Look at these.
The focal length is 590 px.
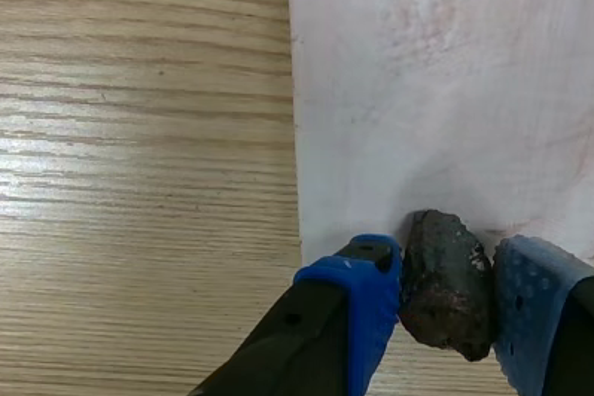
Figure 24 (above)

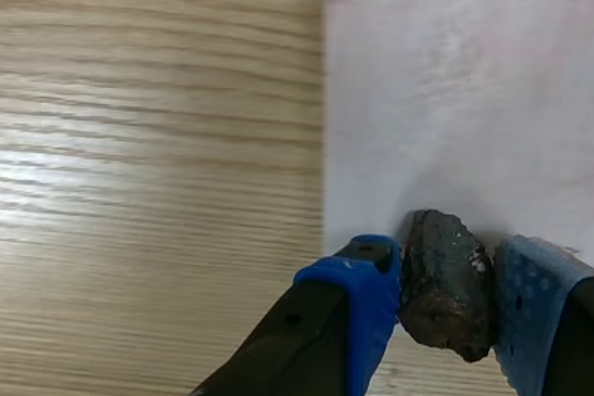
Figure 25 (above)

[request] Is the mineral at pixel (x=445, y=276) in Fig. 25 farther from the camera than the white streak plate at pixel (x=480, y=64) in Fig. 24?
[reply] yep
